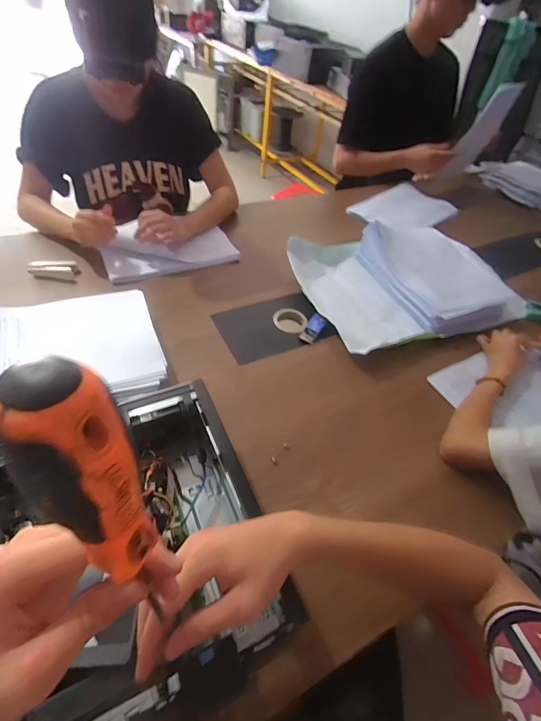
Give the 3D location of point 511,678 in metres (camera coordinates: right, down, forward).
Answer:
(0.192, 0.252, 0.290)

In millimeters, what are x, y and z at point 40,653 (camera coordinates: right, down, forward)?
(-104, 133, 165)

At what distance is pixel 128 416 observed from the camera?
0.470 metres

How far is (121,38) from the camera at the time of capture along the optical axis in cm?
75.0

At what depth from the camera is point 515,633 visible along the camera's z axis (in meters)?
0.302

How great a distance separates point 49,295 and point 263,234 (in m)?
0.571

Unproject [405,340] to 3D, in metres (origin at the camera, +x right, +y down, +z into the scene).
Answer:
(0.260, -0.038, 0.703)

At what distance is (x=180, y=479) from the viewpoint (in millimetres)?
507

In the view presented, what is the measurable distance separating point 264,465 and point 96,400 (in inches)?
18.32

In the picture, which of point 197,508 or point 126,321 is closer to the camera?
point 197,508

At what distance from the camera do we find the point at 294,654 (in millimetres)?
406

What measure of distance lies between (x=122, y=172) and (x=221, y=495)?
884mm

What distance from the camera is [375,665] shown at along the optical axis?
0.578 meters

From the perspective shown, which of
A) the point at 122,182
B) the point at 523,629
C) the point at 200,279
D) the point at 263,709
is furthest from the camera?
the point at 122,182

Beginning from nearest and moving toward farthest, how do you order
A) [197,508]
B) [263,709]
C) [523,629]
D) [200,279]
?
1. [523,629]
2. [263,709]
3. [197,508]
4. [200,279]

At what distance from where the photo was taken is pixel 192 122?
0.927m

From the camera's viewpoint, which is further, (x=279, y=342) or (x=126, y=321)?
(x=279, y=342)

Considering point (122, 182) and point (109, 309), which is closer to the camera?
point (109, 309)

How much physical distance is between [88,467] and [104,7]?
3.260ft

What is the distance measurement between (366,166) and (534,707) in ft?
4.853

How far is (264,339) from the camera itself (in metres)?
0.733

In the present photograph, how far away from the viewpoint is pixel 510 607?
1.074 ft

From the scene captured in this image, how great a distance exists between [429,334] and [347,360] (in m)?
0.191
